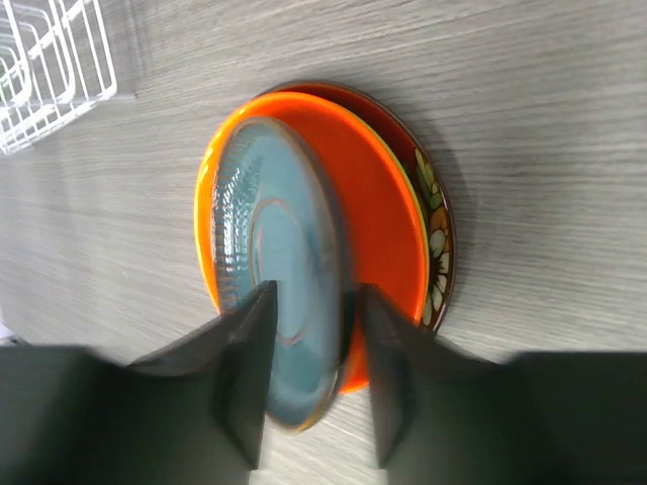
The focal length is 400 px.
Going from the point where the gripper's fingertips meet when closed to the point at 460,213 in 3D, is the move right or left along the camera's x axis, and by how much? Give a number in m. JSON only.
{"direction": "right", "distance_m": 0.062}

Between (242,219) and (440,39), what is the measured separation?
11.3 cm

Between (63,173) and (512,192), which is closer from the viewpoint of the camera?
(512,192)

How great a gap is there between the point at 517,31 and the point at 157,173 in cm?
25.9

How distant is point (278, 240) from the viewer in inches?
6.10

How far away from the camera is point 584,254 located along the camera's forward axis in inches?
5.83

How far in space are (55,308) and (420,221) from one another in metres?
0.534

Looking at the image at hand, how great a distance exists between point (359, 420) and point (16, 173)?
1.702 ft

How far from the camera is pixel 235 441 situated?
3.11 inches

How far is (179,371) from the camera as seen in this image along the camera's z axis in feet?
0.206

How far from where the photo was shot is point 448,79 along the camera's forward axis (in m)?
0.164

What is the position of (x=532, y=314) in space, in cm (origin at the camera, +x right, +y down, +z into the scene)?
(8.6, 3.0, 16.4)

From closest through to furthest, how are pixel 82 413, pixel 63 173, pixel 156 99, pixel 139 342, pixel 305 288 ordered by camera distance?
1. pixel 82 413
2. pixel 305 288
3. pixel 156 99
4. pixel 139 342
5. pixel 63 173

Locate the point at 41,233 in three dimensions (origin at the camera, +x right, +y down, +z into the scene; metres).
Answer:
(-0.348, -0.010, 0.482)

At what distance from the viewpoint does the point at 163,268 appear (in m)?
0.329

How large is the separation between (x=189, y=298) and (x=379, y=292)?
0.745ft

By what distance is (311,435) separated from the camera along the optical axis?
262mm

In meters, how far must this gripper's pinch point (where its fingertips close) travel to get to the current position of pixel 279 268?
0.018

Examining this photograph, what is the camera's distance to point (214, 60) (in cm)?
24.3

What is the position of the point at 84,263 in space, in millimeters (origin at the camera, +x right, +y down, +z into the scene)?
(-260, 23, 424)

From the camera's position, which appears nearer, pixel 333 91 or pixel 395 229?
pixel 395 229

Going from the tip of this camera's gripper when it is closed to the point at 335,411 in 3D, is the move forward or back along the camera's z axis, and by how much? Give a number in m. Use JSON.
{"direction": "forward", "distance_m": 0.096}

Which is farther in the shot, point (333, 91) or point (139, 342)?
point (139, 342)

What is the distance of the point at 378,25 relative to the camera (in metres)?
0.177

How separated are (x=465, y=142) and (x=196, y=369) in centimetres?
14.3

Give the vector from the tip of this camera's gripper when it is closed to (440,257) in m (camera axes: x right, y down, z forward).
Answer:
(0.049, -0.012, 0.009)

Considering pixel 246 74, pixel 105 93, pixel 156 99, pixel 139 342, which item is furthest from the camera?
pixel 139 342
